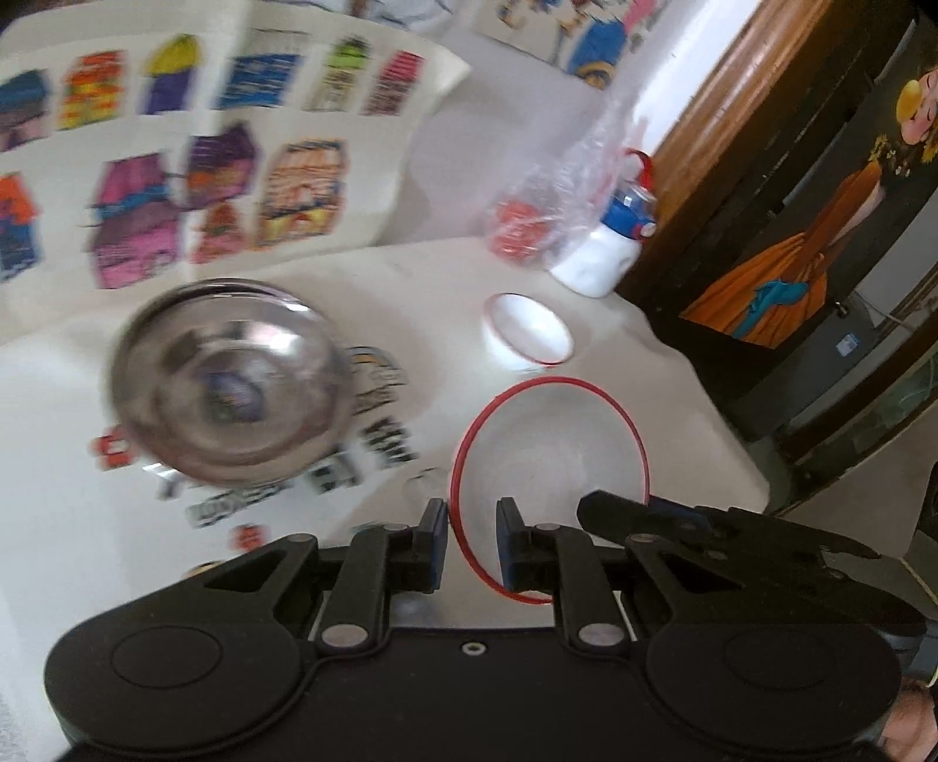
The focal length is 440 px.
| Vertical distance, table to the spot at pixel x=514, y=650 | 0.195 meters |
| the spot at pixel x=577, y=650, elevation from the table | 0.199 meters |
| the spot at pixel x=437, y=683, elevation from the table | 0.195 meters |
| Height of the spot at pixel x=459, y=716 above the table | 0.199 meters |
